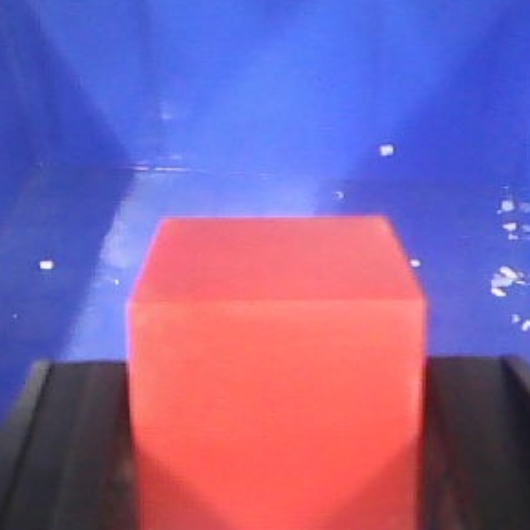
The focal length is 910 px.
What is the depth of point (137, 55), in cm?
54.6
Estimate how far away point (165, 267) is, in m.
0.113
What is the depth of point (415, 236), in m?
0.539
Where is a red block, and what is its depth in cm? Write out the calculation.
Pixel: (276, 381)
Opposite edges: (129, 389), (423, 386)
Size in pixels = sqrt((423 - 129)^2 + (389 - 386)^2) = 294 px
Real size ≈ 3.4 cm
Depth = focal length * real size / size in pixels = 910 * 3.4 / 294 = 10.5 cm
